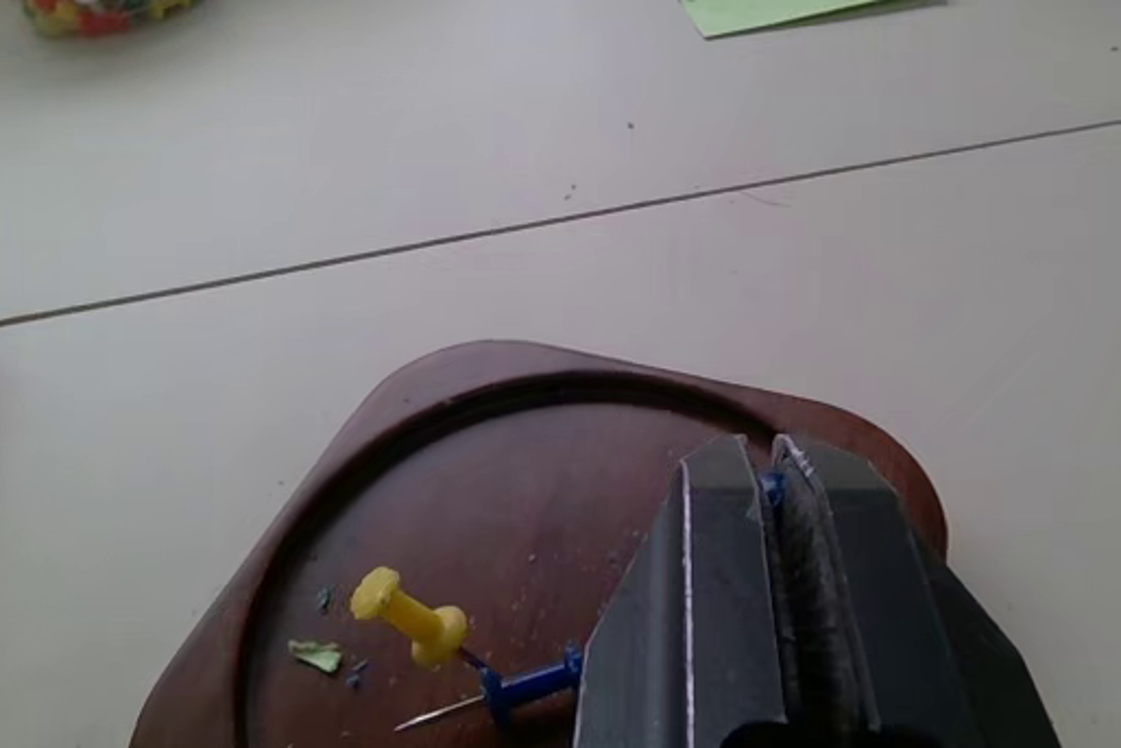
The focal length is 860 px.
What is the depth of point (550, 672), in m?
0.118
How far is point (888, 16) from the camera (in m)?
0.278
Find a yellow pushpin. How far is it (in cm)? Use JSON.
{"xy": [437, 633], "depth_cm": 11.7}
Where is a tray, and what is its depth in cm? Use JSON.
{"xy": [498, 474], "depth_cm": 14.4}
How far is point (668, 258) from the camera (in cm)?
19.6
